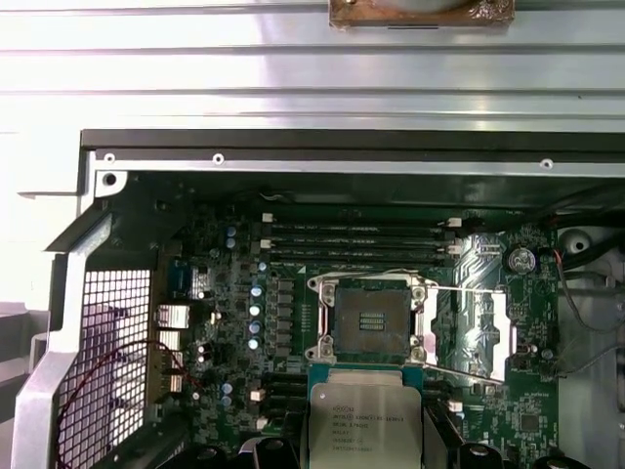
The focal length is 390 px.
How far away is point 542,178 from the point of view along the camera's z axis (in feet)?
0.536

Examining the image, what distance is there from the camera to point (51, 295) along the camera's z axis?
7.24 inches

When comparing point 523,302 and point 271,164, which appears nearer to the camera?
point 271,164

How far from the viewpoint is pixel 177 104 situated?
343 millimetres

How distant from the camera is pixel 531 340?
0.295 meters

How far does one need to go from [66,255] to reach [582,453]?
1.269 ft

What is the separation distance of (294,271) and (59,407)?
0.174 metres

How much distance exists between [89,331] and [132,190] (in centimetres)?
8.4

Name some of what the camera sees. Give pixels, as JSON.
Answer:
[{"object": "thin wire lever", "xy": [463, 374]}]

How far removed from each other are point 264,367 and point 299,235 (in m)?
0.109

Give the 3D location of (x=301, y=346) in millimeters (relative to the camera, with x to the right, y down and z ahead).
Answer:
(-9, 85, 305)

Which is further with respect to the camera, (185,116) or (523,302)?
(185,116)

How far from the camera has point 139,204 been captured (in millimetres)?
209

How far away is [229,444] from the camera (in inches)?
11.99

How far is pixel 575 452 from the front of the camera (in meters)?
0.302

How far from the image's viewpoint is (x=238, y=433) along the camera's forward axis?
305mm

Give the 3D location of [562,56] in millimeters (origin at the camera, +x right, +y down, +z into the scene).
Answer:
(210, -154, 320)

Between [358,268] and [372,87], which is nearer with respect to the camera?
[358,268]
